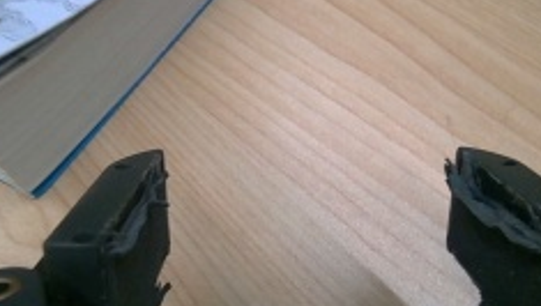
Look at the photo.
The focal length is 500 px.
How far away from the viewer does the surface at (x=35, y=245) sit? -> 123 mm
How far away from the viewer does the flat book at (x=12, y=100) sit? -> 110 mm
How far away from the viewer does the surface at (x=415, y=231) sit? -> 130 mm
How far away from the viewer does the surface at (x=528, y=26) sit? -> 172 mm
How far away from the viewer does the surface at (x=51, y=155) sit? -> 129 mm
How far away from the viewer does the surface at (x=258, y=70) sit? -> 156 mm
